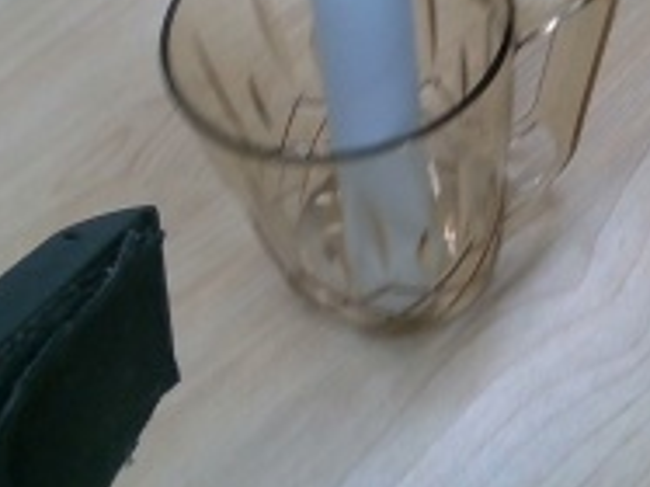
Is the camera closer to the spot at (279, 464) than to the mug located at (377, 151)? no
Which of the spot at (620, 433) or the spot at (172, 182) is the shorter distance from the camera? the spot at (620, 433)
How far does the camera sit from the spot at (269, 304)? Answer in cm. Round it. roughly 24 cm
